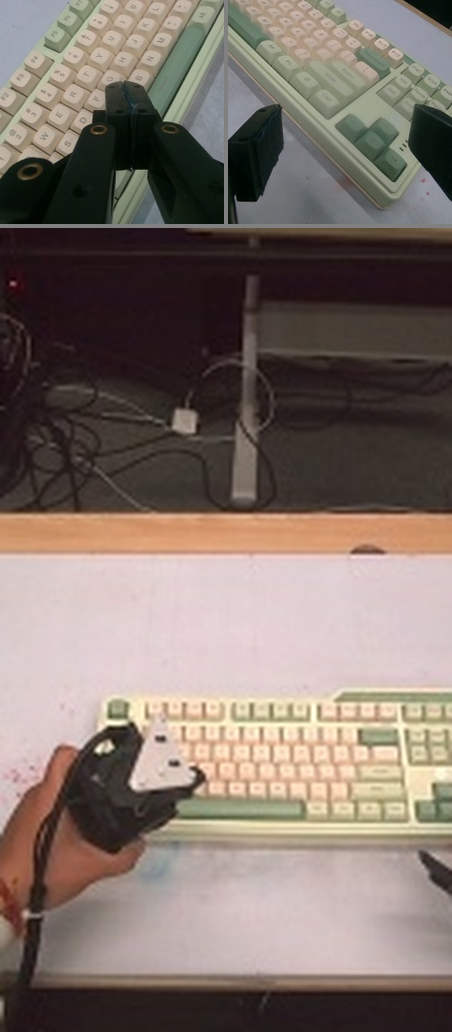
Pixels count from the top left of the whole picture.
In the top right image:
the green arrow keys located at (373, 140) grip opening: 15mm.
